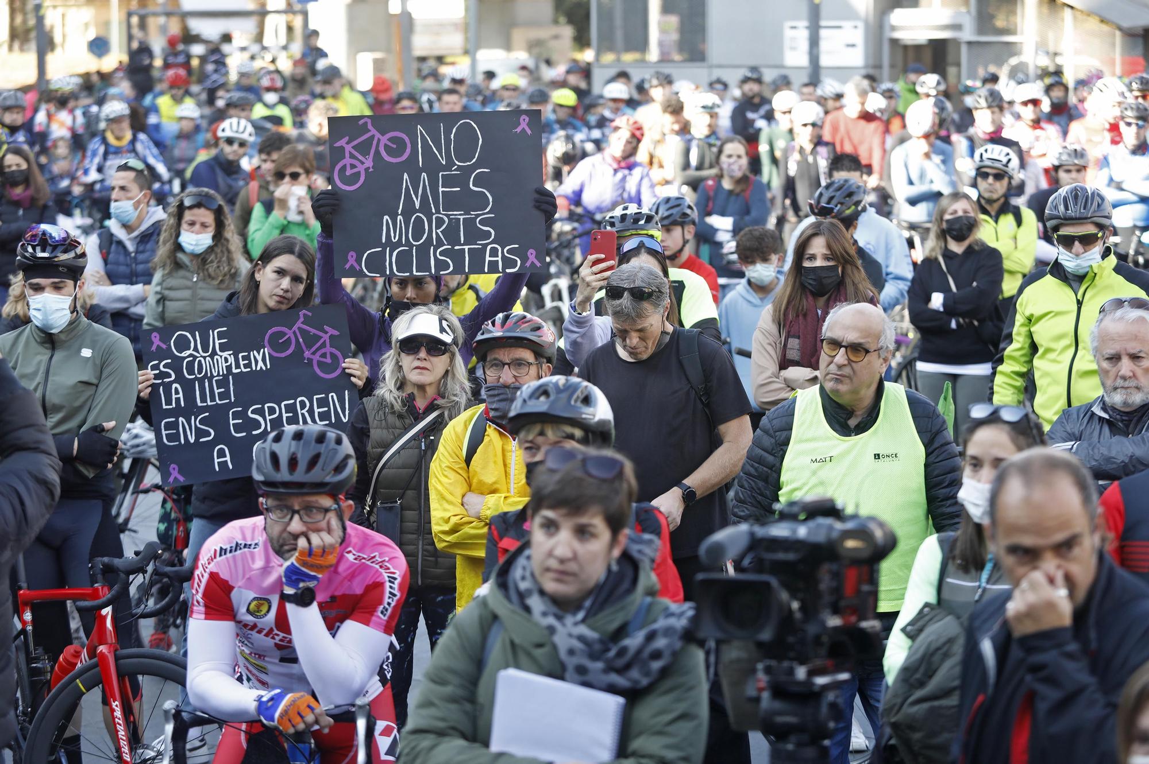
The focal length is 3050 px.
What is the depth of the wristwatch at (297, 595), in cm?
856.2
